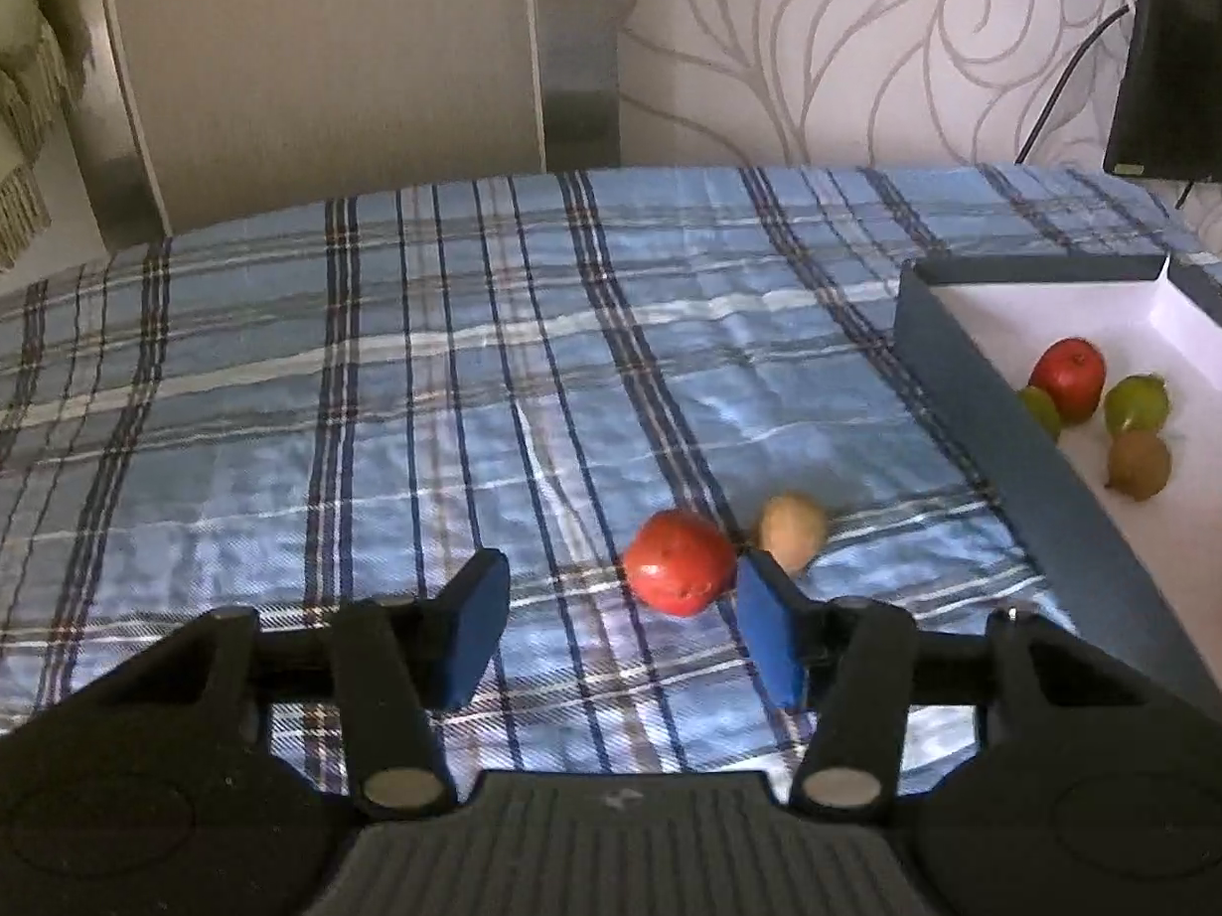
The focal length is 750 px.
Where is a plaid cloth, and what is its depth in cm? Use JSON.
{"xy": [291, 413], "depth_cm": 28.8}
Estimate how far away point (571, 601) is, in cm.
21.8
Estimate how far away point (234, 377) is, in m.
0.308
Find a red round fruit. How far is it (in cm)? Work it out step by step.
Pixel: (678, 557)
Edges: (637, 535), (723, 593)
Apparent size = √((723 - 637)² + (593 - 535)²) = 104 px
Physical size ≈ 3.0 cm
Depth = focal length × physical size / apparent size = 750 × 3.0 / 104 = 21.6 cm
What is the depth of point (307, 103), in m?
0.437
